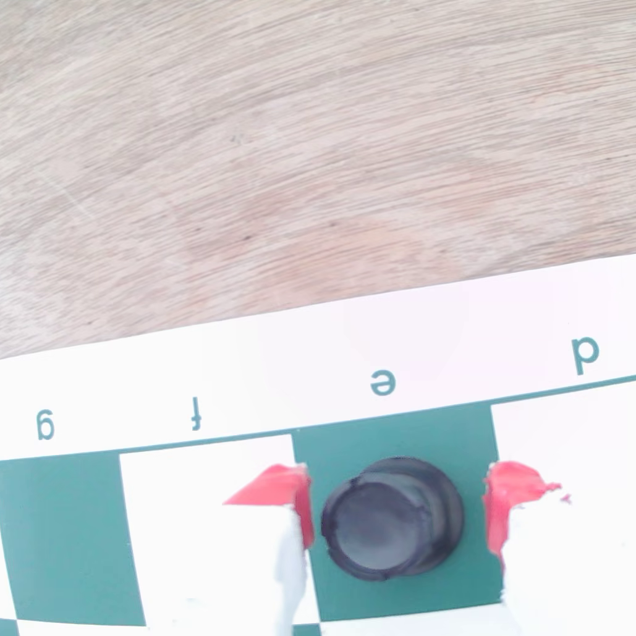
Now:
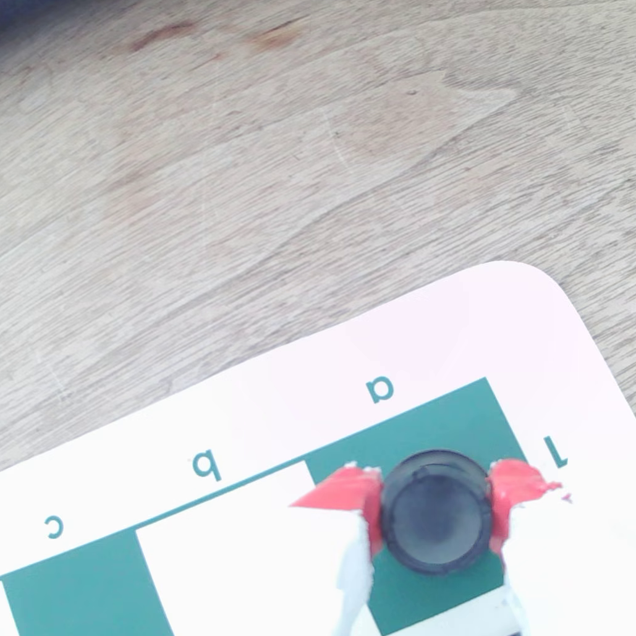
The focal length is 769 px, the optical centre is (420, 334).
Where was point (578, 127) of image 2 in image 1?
out of view
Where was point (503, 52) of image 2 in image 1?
out of view
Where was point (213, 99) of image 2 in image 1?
out of view
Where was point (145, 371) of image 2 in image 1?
out of view
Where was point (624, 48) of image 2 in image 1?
out of view
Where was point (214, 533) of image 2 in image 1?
out of view
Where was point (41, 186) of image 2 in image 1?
out of view
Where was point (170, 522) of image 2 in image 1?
out of view
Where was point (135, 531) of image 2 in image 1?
out of view
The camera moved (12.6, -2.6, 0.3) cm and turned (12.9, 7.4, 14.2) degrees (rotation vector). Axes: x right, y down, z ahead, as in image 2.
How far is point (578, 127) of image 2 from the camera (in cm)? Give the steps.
Same point in image 1: out of view, so can't triangulate
Depth by eye ~ 16.8 cm
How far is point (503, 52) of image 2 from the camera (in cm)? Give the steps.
Same point in image 1: out of view, so can't triangulate
Depth by eye ~ 17.8 cm
